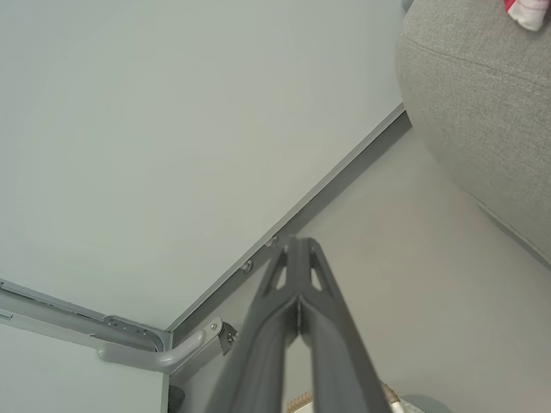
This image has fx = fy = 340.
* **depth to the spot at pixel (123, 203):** 686 millimetres
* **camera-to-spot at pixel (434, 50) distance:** 286 millimetres
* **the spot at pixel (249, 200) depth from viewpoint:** 738 millimetres
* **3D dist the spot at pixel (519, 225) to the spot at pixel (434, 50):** 181 millimetres
